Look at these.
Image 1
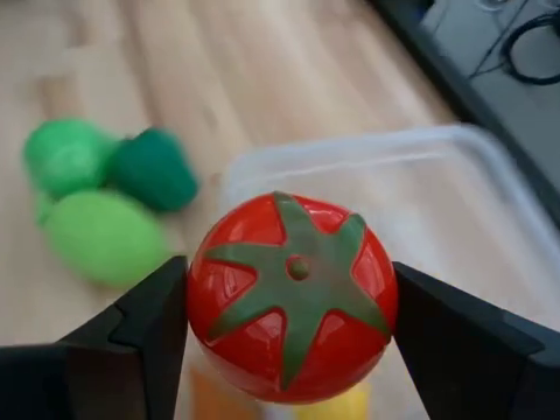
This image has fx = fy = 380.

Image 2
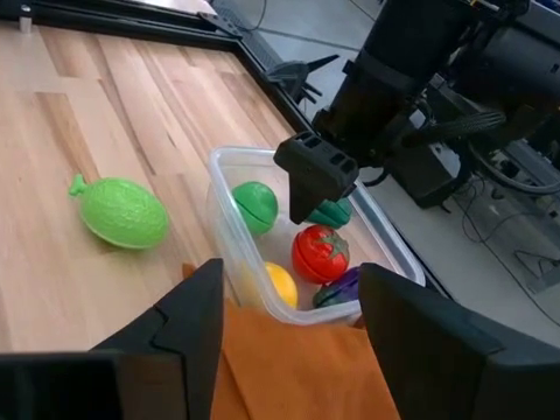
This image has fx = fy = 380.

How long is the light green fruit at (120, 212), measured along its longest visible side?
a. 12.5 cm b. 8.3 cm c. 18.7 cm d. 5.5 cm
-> b.
